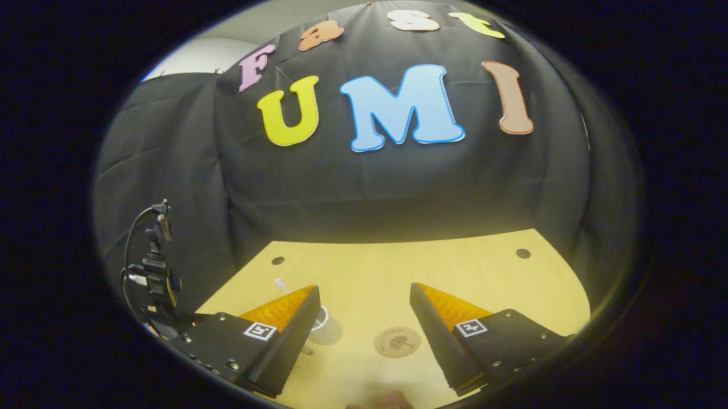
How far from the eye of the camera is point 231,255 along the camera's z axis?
0.838m

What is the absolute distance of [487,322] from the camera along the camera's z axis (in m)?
0.064

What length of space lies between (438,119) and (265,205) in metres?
0.821

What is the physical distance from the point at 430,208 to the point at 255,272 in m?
0.661

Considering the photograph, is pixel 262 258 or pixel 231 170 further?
pixel 231 170

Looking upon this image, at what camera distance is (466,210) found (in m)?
0.529

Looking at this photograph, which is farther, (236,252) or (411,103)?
(236,252)

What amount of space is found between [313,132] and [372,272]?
1.936ft

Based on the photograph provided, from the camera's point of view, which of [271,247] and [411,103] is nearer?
[411,103]

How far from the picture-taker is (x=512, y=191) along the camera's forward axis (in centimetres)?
44.9

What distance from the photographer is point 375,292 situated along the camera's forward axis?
1.386ft

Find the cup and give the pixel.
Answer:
(320, 318)

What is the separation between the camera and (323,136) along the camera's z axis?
611mm

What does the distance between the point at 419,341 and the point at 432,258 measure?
300 millimetres

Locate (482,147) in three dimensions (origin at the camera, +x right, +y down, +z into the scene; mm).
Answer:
(349, -212, 437)

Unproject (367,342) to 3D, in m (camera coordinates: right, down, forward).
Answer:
(0.005, 0.297, 0.270)

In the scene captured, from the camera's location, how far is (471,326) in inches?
2.56

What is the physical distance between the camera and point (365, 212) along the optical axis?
0.648 metres
